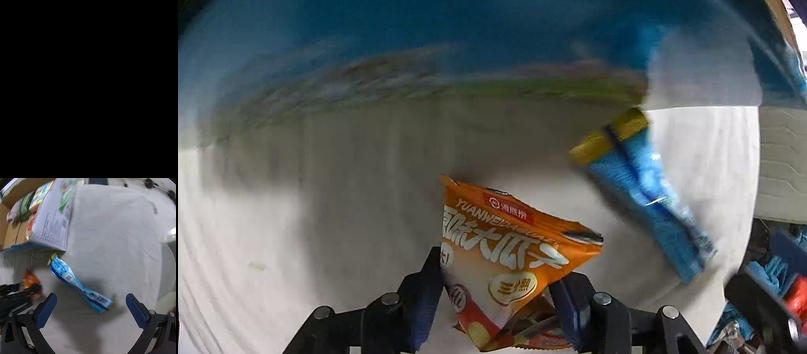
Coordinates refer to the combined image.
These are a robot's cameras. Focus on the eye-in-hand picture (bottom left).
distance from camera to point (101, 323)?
0.169 m
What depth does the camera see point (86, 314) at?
0.175 m
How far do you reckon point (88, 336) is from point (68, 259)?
0.218 m
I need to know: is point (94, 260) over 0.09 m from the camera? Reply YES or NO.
YES
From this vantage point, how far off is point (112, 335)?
0.163 m
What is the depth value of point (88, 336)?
0.173 m
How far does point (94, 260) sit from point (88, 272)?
0.027 m
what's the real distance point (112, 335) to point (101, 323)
0.061 m
